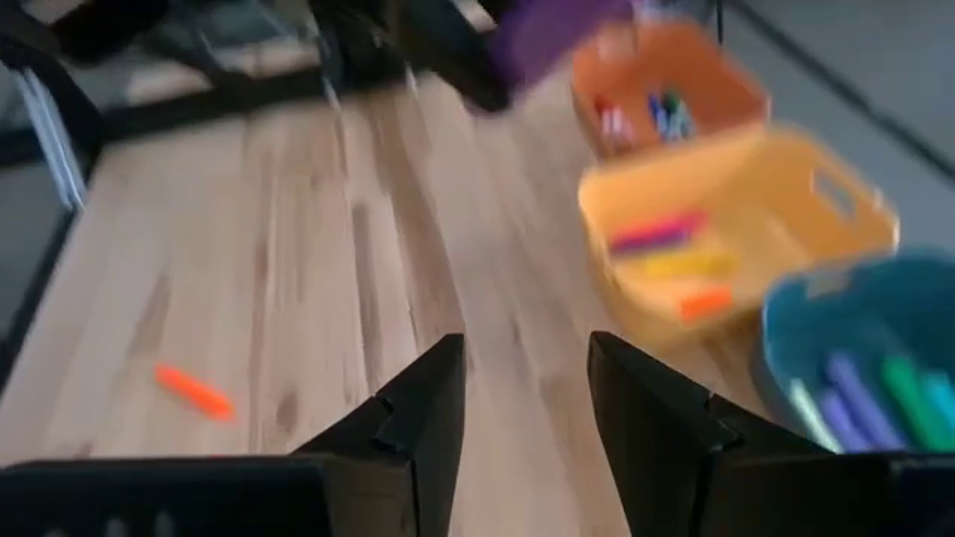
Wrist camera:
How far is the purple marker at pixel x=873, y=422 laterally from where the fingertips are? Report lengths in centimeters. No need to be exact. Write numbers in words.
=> Right by twenty-four centimetres
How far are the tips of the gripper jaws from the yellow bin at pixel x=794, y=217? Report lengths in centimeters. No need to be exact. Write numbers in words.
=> Forty-one centimetres
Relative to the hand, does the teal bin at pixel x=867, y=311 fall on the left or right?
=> Right
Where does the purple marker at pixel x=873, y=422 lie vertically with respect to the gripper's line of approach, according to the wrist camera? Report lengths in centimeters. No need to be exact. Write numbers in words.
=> Down by fifteen centimetres
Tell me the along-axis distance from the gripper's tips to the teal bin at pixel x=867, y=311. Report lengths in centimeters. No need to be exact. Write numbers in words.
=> Twenty-three centimetres
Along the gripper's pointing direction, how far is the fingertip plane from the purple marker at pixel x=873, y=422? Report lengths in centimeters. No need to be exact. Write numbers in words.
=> Sixteen centimetres
